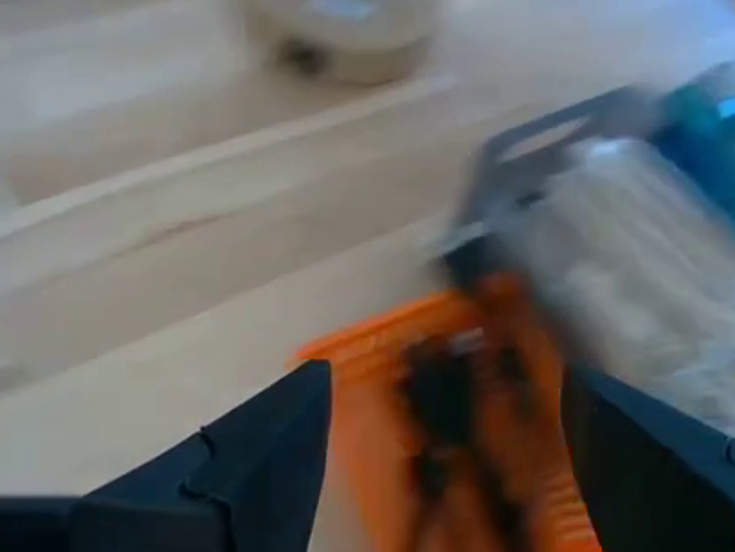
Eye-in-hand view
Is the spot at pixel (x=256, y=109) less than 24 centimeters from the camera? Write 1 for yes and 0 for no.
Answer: 0
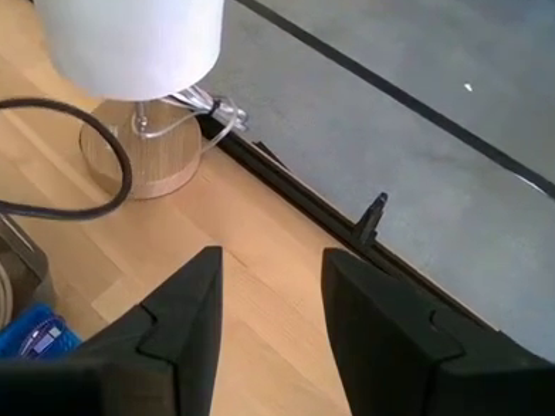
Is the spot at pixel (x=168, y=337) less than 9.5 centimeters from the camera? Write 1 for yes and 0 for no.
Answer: 1
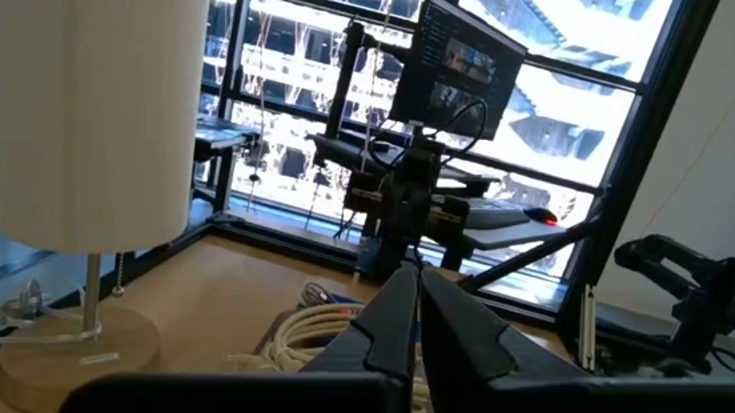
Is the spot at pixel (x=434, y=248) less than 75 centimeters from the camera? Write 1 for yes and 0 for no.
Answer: 0
